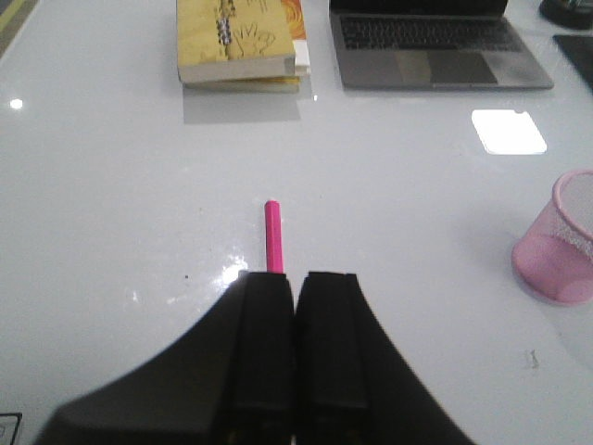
Question: Checking: how far is point <432, 133> from my camera right now, in cm? A rough figure will do.
Answer: approximately 58 cm

Question: Distance, point <165, 275> to point <523, 246>, in cm? A rough figure will do.
Answer: approximately 34 cm

Question: Along the viewing direction, how far away is point <217, 361>, in cm? A rough figure will do.
Answer: approximately 8 cm

Question: Please report the distance between the lens and point <523, 246>. Report lengths in cm. A rough figure will do.
Answer: approximately 44 cm

Question: What depth would a depth sensor at the camera report for point <281, 59>, in cm? A rough figure will do.
Answer: approximately 56 cm

